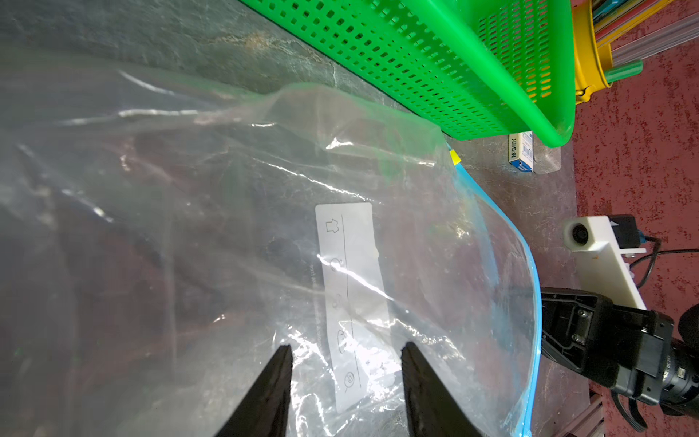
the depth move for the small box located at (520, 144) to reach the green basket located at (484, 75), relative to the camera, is closer
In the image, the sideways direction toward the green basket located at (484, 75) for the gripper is right.
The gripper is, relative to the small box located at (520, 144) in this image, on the left.
